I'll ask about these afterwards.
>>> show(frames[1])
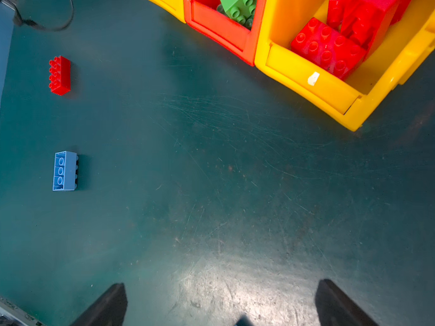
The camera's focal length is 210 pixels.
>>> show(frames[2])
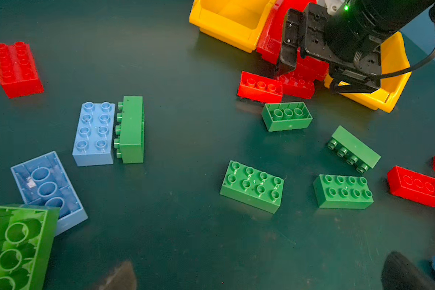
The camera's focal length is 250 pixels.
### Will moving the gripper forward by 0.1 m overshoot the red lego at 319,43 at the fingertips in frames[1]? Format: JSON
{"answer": false}

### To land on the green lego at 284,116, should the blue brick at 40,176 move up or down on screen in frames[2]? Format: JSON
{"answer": "up"}

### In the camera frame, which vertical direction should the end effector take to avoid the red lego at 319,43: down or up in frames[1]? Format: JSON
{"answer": "down"}

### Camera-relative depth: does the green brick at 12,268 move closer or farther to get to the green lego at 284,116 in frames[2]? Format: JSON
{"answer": "farther"}

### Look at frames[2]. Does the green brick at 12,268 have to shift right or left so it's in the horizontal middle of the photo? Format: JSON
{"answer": "right"}

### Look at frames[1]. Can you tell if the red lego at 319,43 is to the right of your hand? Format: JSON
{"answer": true}

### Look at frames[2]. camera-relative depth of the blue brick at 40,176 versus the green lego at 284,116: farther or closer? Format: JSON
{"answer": "closer"}

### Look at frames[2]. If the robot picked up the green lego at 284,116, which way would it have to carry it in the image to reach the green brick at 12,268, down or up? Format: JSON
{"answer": "down"}

